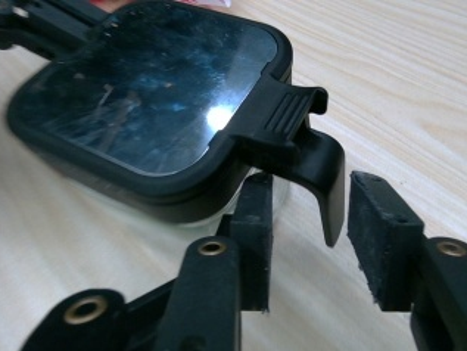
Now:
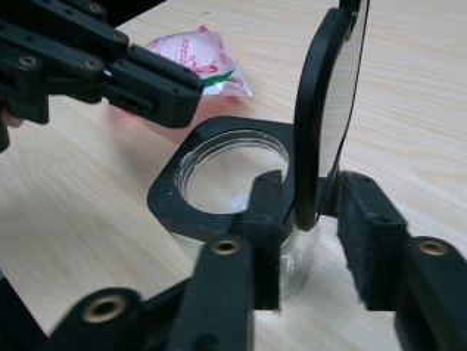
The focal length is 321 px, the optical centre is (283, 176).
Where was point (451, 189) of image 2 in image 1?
[462, 150]
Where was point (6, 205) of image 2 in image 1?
out of view
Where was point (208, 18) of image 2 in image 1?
out of view
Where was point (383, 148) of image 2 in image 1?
[386, 91]
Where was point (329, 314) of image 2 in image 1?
[290, 289]
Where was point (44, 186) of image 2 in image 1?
out of view
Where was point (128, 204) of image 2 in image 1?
hidden
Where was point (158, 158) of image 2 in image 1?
hidden
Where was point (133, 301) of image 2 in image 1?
on the gripper
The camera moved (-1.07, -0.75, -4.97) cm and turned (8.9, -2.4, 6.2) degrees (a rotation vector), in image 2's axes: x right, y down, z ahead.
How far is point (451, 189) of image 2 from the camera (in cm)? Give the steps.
Same point in image 1: (462, 150)
Lens distortion: small
Corrected for the turn = (462, 150) rotated by (-8.9, 2.4, -6.2) degrees = (478, 180)
Parallax in x = 478 − 451 = 27 px
Pixels from centre = 478 − 283 = 195 px
Depth = (focal length × move right − pixels from centre × move ahead) ÷ parallax = (321 × (-1.07) − 195 × (-4.97)) ÷ 27 = (-343.47 − (-969.15)) ÷ 27 = 625.68 ÷ 27 = 23.2 cm
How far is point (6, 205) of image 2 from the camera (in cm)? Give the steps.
Same point in image 1: out of view, so can't triangulate
Depth by eye ≈ 28.1 cm
